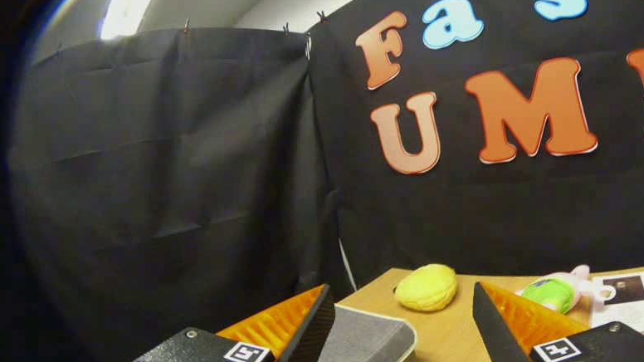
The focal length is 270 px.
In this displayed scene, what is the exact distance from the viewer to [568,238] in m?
0.524

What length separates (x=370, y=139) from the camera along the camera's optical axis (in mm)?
1129

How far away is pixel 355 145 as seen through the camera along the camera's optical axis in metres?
1.206

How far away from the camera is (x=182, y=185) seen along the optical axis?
39.64 inches

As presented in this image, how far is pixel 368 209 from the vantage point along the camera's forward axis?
1.188 meters

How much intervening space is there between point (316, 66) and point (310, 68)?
0.186ft

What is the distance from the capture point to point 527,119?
594mm

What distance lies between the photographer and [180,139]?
3.443ft

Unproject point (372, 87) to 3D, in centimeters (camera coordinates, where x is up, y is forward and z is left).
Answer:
(45.7, 108.7, -19.6)

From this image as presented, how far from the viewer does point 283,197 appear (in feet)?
3.986

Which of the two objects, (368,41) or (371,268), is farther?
(371,268)

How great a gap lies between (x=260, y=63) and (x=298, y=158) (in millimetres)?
636

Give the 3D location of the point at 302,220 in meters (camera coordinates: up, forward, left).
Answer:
(-0.197, 1.200, 0.092)

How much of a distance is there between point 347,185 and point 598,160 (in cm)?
102.1

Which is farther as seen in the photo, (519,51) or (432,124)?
(432,124)

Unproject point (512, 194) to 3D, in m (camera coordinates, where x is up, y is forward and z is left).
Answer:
(-0.052, 0.666, -0.559)

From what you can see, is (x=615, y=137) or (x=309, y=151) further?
(x=309, y=151)

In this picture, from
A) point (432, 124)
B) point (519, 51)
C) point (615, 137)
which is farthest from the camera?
point (432, 124)

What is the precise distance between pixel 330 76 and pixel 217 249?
41.54 inches

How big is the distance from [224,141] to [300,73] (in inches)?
23.44

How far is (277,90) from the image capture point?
4.289ft

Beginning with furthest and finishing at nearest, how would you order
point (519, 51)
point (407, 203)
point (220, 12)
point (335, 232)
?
point (220, 12), point (335, 232), point (407, 203), point (519, 51)

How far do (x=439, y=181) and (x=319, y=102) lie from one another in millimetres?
813
